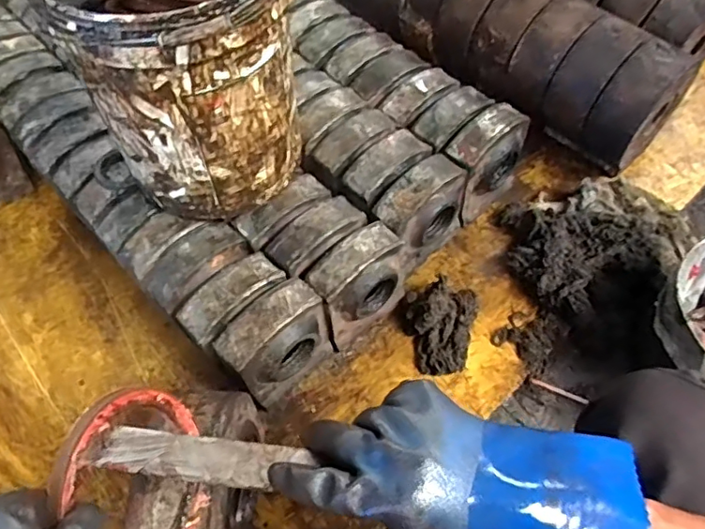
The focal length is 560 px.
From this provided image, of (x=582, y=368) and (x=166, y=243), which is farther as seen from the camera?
(x=582, y=368)

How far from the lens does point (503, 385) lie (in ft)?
2.93

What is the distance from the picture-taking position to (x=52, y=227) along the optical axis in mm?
1104

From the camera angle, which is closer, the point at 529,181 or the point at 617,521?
the point at 617,521

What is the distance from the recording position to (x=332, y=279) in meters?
0.81

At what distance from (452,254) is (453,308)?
0.15 metres

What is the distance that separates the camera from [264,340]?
75.9cm

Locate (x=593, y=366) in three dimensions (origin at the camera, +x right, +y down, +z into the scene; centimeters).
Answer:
(40.9, 17.2, 94.0)

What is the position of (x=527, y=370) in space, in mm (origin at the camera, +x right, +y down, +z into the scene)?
(287, 174, 914)

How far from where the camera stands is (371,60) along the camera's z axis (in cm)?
104.2

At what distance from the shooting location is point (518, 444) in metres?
0.37

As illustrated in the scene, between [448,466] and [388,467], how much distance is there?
0.119 feet

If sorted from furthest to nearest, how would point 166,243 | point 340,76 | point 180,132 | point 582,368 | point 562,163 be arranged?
1. point 562,163
2. point 340,76
3. point 582,368
4. point 166,243
5. point 180,132

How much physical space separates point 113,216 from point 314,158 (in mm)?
334

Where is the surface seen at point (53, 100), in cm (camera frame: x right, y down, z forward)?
(-53.1, -29.0, 101.9)

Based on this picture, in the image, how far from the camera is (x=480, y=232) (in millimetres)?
1074

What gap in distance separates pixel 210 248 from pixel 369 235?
23.8 centimetres

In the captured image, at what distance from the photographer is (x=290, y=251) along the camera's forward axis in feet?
2.77

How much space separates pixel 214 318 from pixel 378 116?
463 mm

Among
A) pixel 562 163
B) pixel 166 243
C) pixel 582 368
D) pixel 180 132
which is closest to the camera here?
pixel 180 132

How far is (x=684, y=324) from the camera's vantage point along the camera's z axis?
2.533 feet

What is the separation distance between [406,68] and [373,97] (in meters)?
0.09

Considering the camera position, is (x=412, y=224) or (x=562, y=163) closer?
(x=412, y=224)
